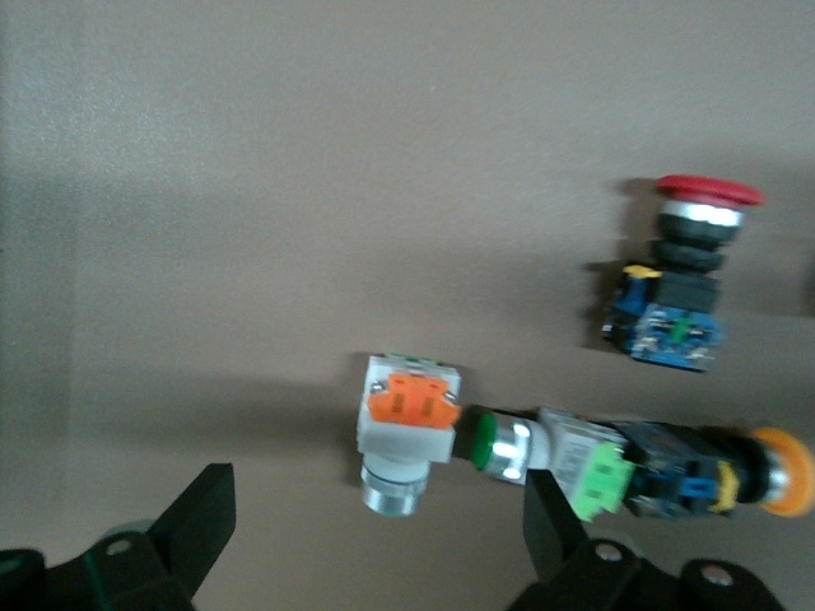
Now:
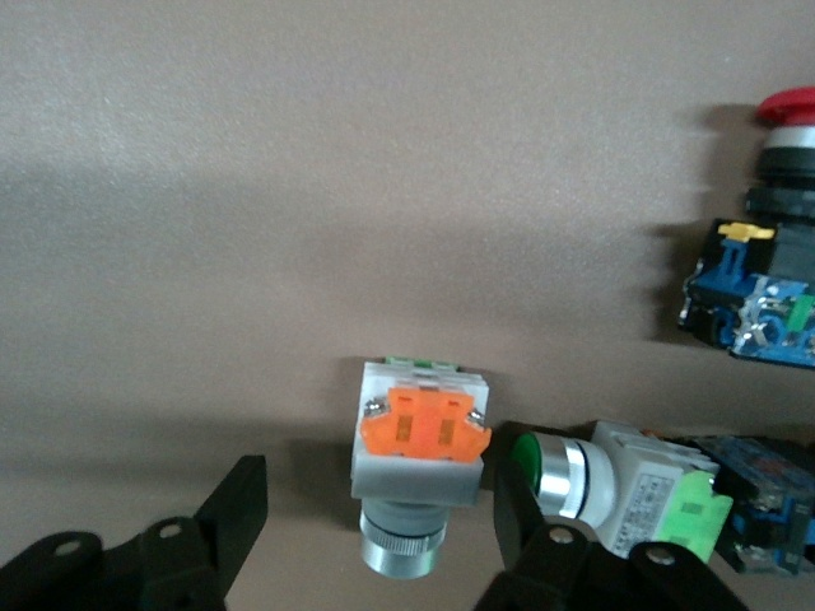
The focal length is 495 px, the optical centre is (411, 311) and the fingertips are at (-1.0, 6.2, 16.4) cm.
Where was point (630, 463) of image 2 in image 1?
[560, 435]
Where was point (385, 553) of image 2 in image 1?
[379, 495]
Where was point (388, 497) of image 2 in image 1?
[384, 453]
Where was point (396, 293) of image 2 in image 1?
[393, 305]
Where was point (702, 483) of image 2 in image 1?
[610, 450]
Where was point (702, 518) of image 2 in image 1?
[611, 477]
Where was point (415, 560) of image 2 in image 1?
[403, 501]
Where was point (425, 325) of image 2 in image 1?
[416, 330]
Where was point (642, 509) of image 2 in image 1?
[567, 468]
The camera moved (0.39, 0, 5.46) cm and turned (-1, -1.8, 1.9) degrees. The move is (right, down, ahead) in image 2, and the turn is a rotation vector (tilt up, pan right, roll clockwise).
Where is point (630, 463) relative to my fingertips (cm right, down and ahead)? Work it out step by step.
In image 1: (560, 435)
Lens distortion: small
With the camera's turn undone = (560, 435) rotated by (1, 1.8, -1.9) degrees = (580, 422)
Shift in x = 580 - 630 = -50 px
Pixels from centre = 580 - 411 = 169 px
Depth = (focal length · move right - pixels from centre · move ahead) / shift = (495 · 0.39 - 169 · 5.46) / (-50) = (193.05 - 922.74) / (-50) = -729.69 / (-50) = 14.6 cm
Right of the camera = (x - centre x) · depth / focal length = (630 - 411) · 14.6 / 495 = 6.5 cm
Down from the camera = (y - centre y) · depth / focal length = (463 - 311) · 14.6 / 495 = 4.5 cm
From the fingertips = (right, down, depth) - fingertips = (6.5, 4.5, 14.6) - (-1.0, 6.2, 16.4) = (7.5, -1.7, -1.8) cm
Would the fingertips close on that exact spot? no
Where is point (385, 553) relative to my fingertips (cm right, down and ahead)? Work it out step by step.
In image 1: (379, 495)
Lens distortion: small
With the camera's turn undone = (379, 495) rotated by (1, 1.8, -1.9) degrees = (401, 486)
Shift in y = 486 - 553 = -67 px
Pixels from centre = 486 - 311 = 175 px
Depth = (focal length · move down - pixels from centre · move ahead) / shift = (495 · 0 - 175 · 5.46) / (-67) = (0 - 955.5) / (-67) = -955.5 / (-67) = 14.3 cm
Right of the camera = (x - centre x) · depth / focal length = (385 - 411) · 14.3 / 495 = -0.8 cm
Down from the camera = (y - centre y) · depth / focal length = (553 - 311) · 14.3 / 495 = 7.0 cm
From the fingertips = (right, down, depth) - fingertips = (-0.8, 7.0, 14.3) - (-1.0, 6.2, 16.4) = (0.2, 0.8, -2.1) cm
Would the fingertips close on that exact spot? yes
